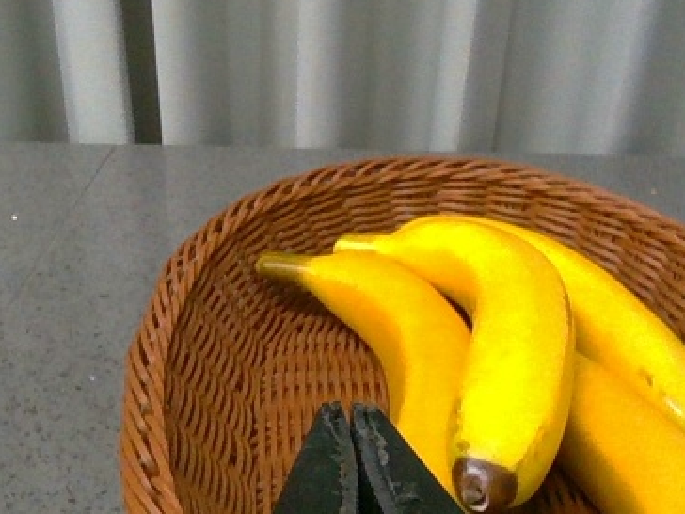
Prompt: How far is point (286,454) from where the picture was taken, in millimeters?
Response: About 308 millimeters

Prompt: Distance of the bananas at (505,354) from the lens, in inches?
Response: About 10.4 inches

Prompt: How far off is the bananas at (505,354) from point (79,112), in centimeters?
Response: About 48.4 centimeters

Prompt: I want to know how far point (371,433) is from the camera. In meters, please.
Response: About 0.089 meters

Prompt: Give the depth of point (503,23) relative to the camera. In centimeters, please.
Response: About 62.1 centimeters

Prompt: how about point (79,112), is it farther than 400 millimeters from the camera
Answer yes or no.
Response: Yes

